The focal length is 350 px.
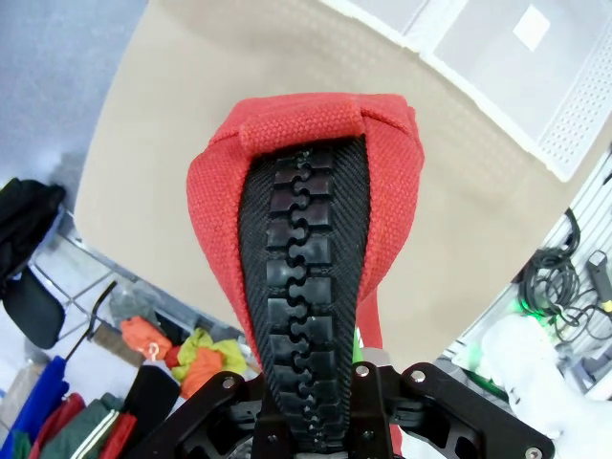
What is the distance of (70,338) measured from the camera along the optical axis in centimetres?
178.5

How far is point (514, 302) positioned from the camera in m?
0.610

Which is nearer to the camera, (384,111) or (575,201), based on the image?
(384,111)

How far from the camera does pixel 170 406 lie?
1.360 metres

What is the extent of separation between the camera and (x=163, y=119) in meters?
0.369

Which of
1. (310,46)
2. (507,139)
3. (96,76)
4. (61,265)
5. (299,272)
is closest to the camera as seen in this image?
(299,272)

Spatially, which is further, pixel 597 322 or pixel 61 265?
pixel 61 265

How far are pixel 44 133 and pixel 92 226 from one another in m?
1.375

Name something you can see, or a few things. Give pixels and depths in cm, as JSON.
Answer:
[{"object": "pouch", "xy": [308, 220], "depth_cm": 7.0}]

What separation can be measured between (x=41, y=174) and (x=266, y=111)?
1881 mm

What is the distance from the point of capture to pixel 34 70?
3.782 ft

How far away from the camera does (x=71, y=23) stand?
1.062 m

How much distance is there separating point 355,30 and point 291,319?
1.138 ft

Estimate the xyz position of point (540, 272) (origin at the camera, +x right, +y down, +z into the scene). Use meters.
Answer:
(0.460, 0.072, 0.571)

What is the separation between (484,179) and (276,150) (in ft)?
1.246

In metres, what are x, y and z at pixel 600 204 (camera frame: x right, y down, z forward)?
(0.594, -0.063, 0.520)

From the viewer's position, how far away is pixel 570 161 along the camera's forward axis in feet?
0.983

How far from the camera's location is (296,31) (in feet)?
1.061
